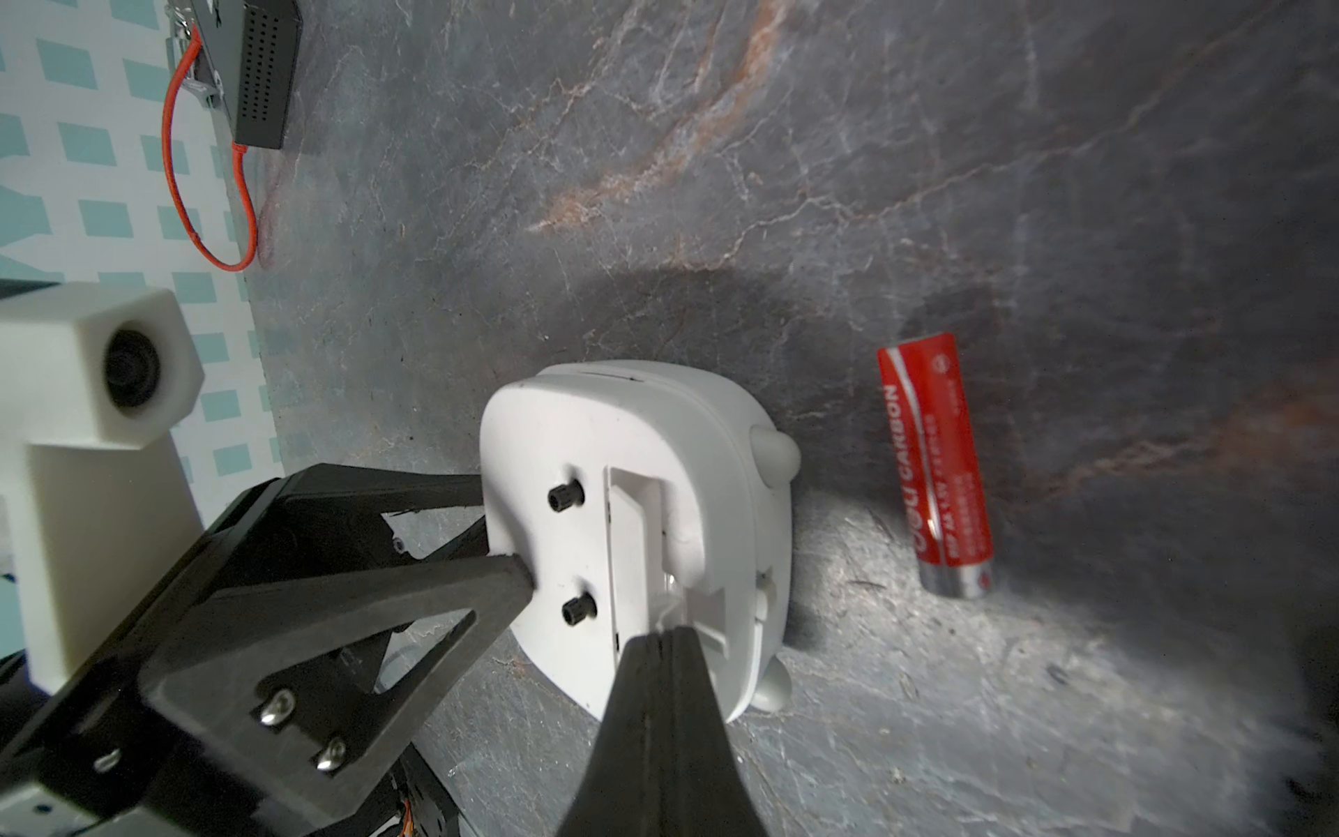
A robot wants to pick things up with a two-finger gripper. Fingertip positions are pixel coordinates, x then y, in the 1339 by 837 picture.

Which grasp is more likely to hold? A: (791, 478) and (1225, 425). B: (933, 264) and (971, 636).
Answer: B

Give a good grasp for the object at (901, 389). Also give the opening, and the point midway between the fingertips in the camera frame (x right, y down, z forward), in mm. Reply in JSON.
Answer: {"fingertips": [[854, 465], [1057, 449]], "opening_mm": 36, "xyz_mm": [58, 10, 96]}

